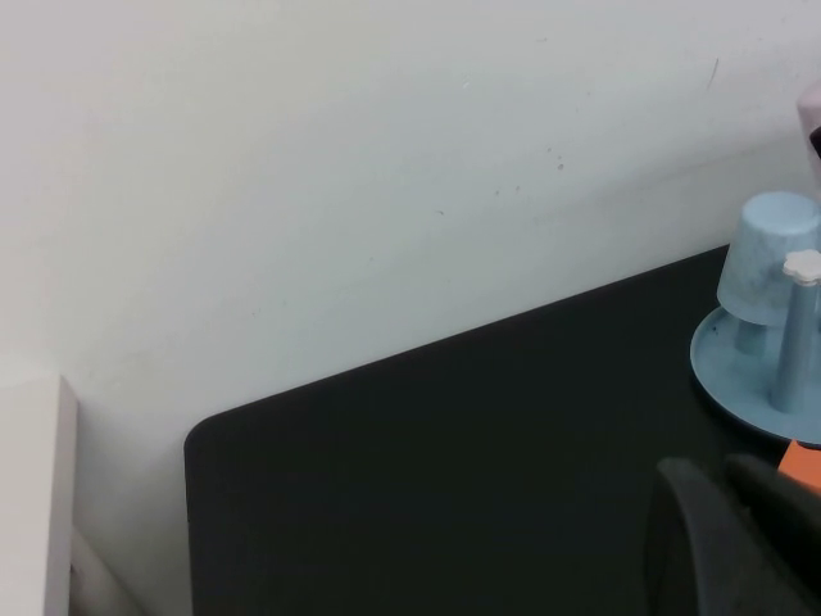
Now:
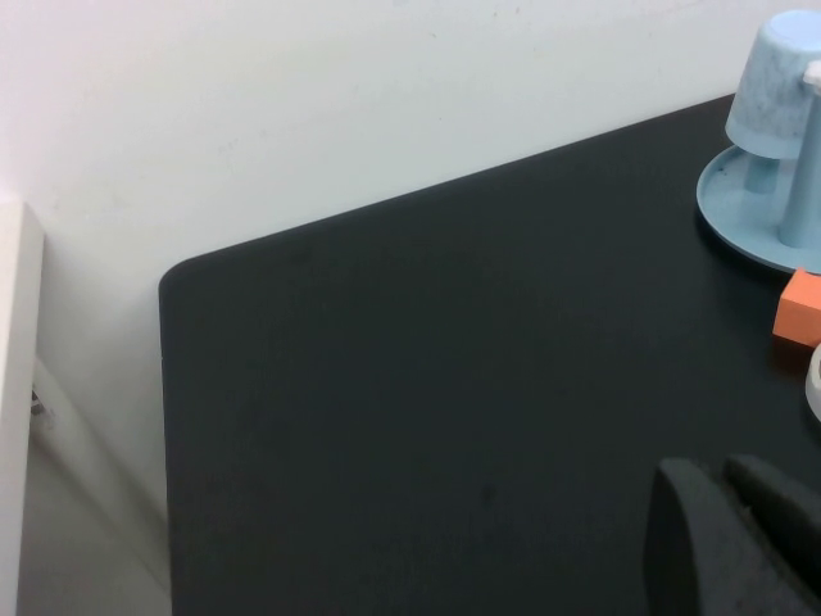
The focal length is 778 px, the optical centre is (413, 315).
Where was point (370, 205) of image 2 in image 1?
[383, 360]
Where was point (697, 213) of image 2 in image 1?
[691, 376]
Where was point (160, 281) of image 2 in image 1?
[186, 437]
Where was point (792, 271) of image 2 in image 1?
[786, 441]
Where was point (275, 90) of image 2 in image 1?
[295, 266]
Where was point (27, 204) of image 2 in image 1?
[63, 377]
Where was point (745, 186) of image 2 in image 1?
[736, 346]
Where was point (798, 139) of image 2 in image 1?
[785, 309]
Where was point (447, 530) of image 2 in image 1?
out of view
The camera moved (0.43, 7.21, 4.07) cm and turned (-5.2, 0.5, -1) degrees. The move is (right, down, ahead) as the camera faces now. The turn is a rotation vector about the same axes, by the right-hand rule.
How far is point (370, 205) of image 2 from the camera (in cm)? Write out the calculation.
In image 1: (383, 360)
Lens distortion: small
Without the rotation = (383, 360) rotated by (5.2, -0.5, 1) degrees = (376, 289)
Disparity in y = 289 - 205 = 84 px
Pixels from centre = 289 - 315 = -26 px
Depth = (focal length * move down - pixels from centre * move ahead) / disparity = (778 * 7.21 - (-26) * 4.07) / 84 = (5609.38 - (-105.82)) / 84 = 5715.2 / 84 = 68.0 cm
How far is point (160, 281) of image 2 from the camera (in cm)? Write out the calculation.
In image 1: (186, 437)
Lens distortion: small
Without the rotation = (186, 437) rotated by (5.2, -0.5, 1) degrees = (179, 362)
Disparity in y = 362 - 281 = 81 px
Pixels from centre = 362 - 315 = 47 px
Depth = (focal length * move down - pixels from centre * move ahead) / disparity = (778 * 7.21 - 47 * 4.07) / 81 = (5609.38 - 191.29) / 81 = 5418.09 / 81 = 66.9 cm
